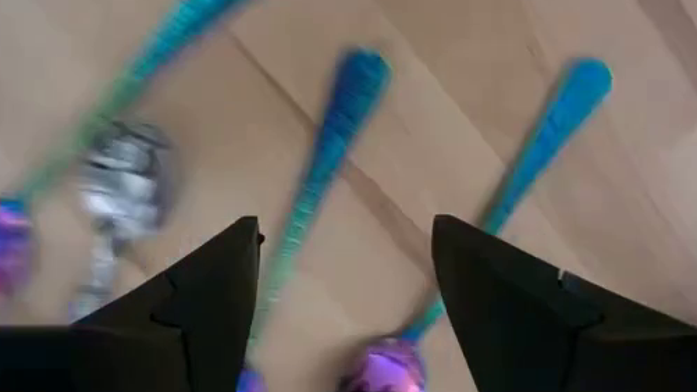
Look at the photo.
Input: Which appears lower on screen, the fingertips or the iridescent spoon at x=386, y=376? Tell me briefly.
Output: In the 2D image, the iridescent spoon at x=386, y=376 appears lower than the fingertips.
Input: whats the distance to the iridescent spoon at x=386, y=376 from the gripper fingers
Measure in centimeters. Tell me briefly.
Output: About 13.3 cm.
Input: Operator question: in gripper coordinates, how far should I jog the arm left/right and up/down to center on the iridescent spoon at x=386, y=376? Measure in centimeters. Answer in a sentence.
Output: It's 2.4 cm right and 11.5 cm down in the gripper's frame.
